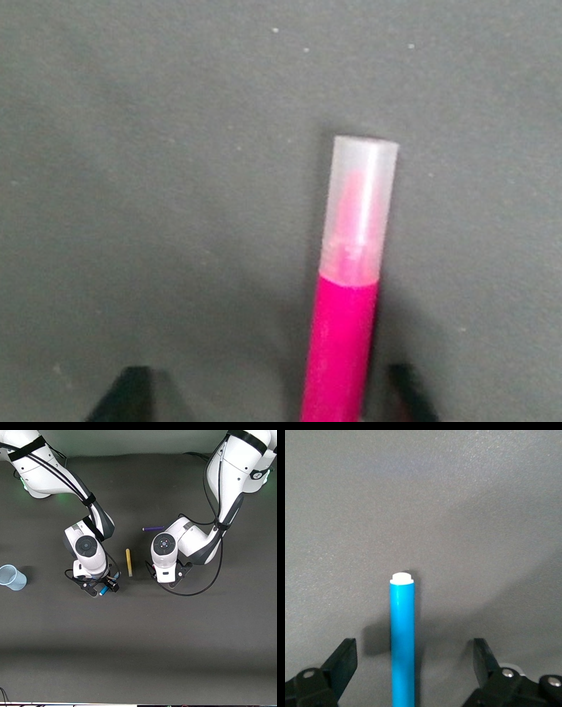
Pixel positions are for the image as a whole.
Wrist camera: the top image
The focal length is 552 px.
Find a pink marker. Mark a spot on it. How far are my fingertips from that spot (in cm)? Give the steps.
Where the fingertips would meet: at (269, 413), depth ≈ 16.4 cm
Pink marker: at (344, 342), depth ≈ 14.0 cm
Forward = object depth − fingertip depth = 14.0 − 16.4 = -2.4 cm
Right of the fingertips ≈ 2.1 cm
Down from the fingertips ≈ -2.8 cm
Total distance = √(forward² + right² + down²) = √((-2.4)² + 2.1² + (-2.8)²) = 4.2 cm
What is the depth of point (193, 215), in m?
0.149
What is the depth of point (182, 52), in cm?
14.1
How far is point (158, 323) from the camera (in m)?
0.156
